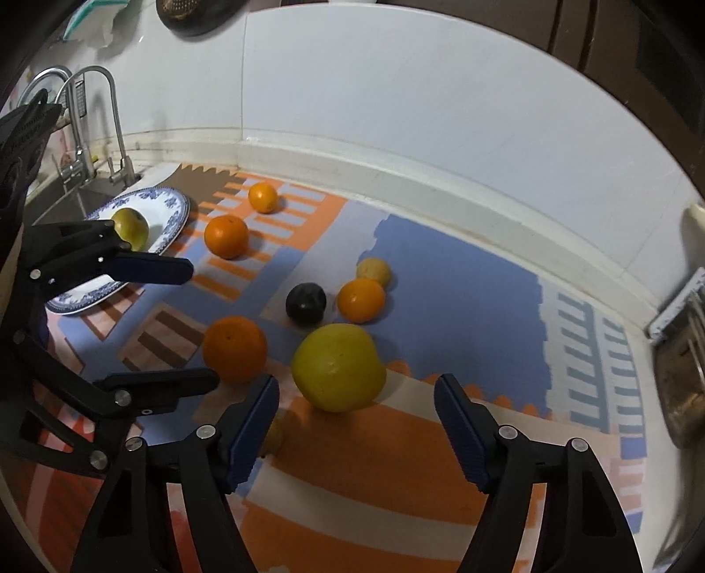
the surface at (147, 396) depth from viewpoint: 8.2 cm
the surface at (400, 527) depth from viewpoint: 11.1 cm
the surface at (496, 386) depth from viewpoint: 17.7 cm
the surface at (472, 237) depth from viewpoint: 29.9 cm
the surface at (209, 154) depth from viewpoint: 33.6 cm
the surface at (488, 322) depth from viewpoint: 21.6 cm
